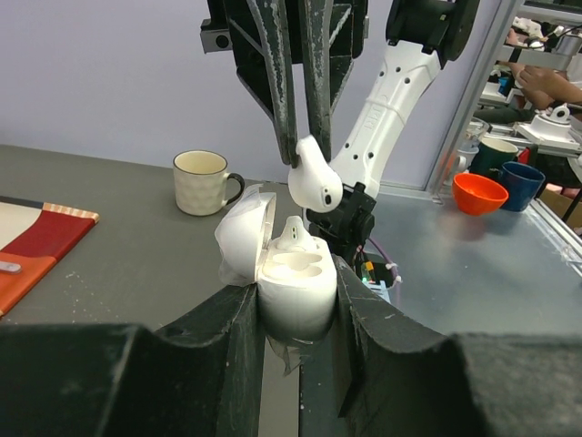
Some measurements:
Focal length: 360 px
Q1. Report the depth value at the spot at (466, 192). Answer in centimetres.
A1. Estimated at 70.0 cm.

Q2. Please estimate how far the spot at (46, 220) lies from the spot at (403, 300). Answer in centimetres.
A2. That's roughly 55.1 cm.

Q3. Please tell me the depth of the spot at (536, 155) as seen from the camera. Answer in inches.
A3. Maybe 35.7 in.

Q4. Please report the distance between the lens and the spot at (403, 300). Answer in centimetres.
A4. Roughly 52.5 cm.

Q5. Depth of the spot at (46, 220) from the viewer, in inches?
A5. 21.1 in from the camera.

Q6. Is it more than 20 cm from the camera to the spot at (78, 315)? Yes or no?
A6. Yes

